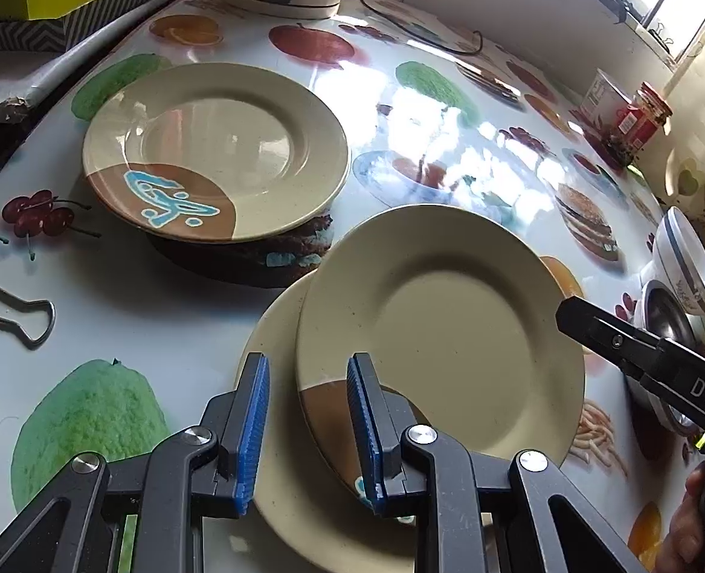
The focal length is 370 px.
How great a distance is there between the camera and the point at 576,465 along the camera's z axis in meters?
0.173

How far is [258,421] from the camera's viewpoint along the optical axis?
9.1 cm

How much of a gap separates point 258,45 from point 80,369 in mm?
284

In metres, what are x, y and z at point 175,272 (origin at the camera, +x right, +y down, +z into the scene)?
(-0.078, -0.006, 0.152)

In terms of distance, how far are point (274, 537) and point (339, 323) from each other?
0.286 feet

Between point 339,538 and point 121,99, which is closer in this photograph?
point 339,538

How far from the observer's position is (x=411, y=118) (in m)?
0.269

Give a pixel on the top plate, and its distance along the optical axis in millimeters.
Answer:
(440, 336), 154 millimeters

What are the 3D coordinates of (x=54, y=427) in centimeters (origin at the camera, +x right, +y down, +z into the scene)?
(-11.4, 5.8, 10.3)

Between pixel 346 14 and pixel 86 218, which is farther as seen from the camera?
pixel 346 14

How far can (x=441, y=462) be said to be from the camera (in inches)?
2.91

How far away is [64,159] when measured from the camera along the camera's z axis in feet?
0.507

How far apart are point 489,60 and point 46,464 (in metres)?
0.615

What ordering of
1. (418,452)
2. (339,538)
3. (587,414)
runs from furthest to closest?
(587,414)
(339,538)
(418,452)

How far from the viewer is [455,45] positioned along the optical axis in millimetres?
423

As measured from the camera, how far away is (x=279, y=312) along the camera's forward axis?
13.9cm

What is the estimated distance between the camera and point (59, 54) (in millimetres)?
195

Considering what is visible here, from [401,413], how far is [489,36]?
68.3 centimetres
